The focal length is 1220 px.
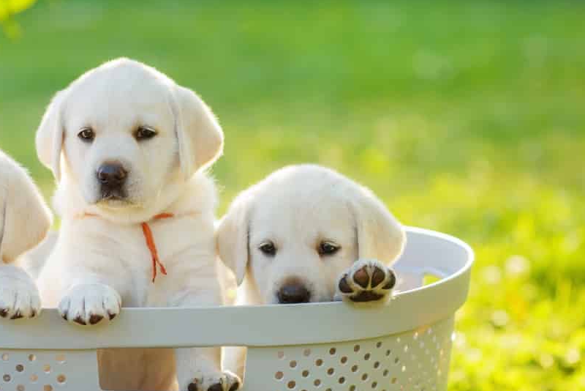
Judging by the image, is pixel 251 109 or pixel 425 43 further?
pixel 425 43

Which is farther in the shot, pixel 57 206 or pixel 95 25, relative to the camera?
pixel 95 25

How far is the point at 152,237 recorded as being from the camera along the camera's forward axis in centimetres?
256

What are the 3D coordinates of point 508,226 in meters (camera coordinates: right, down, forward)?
(0.87, 0.13, 5.01)

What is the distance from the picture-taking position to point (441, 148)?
6.71 m

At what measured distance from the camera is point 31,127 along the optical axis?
23.0 ft

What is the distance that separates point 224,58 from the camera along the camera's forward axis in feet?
31.6

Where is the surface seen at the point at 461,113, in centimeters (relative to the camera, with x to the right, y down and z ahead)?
(106, -51, 775)

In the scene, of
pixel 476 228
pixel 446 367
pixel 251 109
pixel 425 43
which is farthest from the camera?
pixel 425 43

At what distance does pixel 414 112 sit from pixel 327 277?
213 inches

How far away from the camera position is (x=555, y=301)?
4.16 meters

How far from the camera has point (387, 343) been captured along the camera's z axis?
90.6 inches

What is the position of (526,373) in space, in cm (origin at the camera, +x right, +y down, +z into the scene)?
(68, 52, 358)

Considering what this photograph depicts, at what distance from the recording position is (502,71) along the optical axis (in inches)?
355

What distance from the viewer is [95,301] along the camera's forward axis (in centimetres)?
207

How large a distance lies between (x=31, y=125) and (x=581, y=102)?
11.6 feet

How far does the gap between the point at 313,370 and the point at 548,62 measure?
24.4ft

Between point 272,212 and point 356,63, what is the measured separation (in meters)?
7.09

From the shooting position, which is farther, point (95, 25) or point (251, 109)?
point (95, 25)

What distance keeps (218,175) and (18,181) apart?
3.84 metres

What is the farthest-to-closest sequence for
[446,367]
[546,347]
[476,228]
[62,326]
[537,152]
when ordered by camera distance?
[537,152]
[476,228]
[546,347]
[446,367]
[62,326]

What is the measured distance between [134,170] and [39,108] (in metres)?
5.39

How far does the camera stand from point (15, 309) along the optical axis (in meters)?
2.06
